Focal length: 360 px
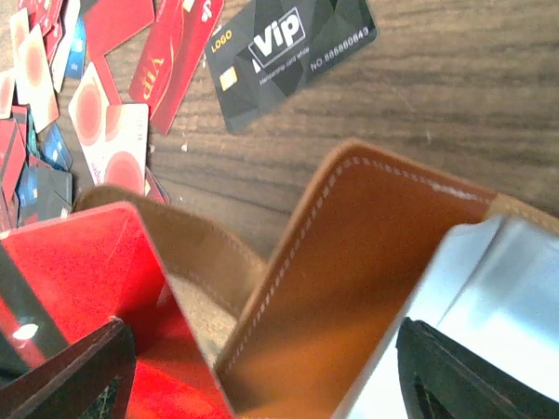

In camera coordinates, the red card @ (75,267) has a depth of 88 mm.
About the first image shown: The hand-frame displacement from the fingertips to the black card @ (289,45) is 10 mm to the right, 71 mm up and 107 mm forward.
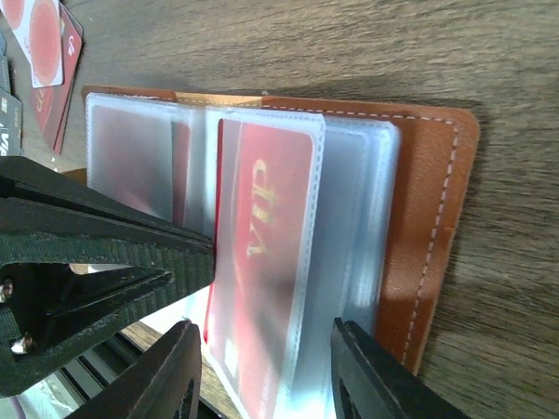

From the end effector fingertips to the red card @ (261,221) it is 32 mm.
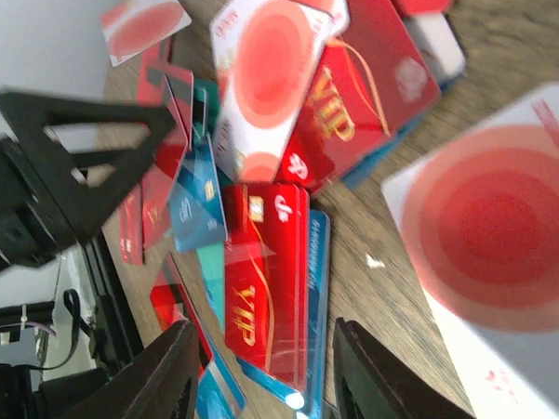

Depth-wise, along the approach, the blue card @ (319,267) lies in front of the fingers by 49 mm.
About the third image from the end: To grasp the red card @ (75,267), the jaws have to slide left.
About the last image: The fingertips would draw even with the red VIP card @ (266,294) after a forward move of 62 mm.
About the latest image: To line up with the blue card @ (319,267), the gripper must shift right.
